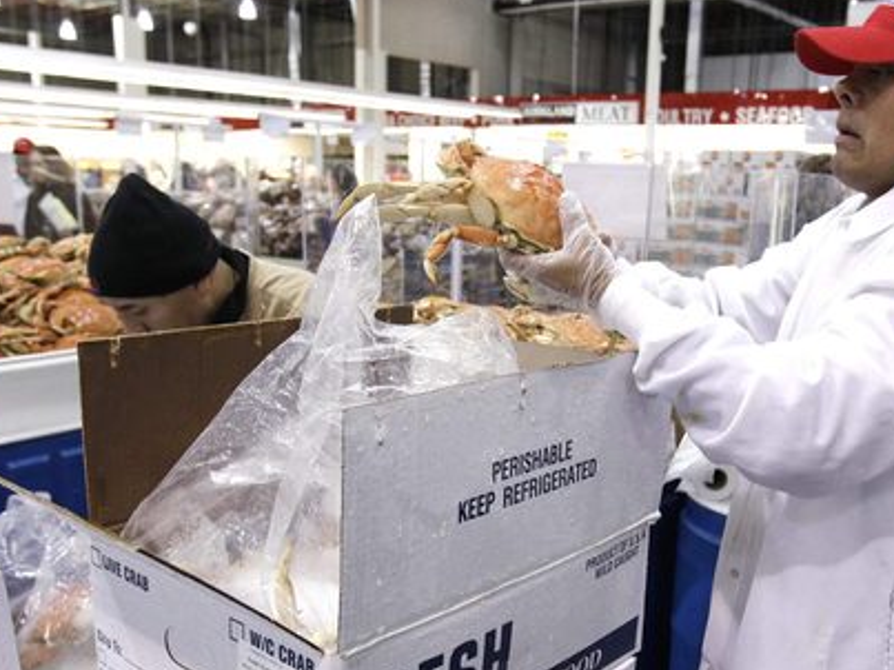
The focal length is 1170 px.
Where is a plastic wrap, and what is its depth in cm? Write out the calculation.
Pixel: (293, 440)
Edge pixels: (209, 582), (378, 222)
Apparent span = √((378 - 209)² + (582 - 222)²) = 398 px
Actual span ≈ 36.6 cm
Depth = focal length × actual span / apparent span = 1170 × 36.6 / 398 = 107.6 cm
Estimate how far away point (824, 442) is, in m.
1.112
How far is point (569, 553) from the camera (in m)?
1.165
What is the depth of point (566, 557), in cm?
116.2
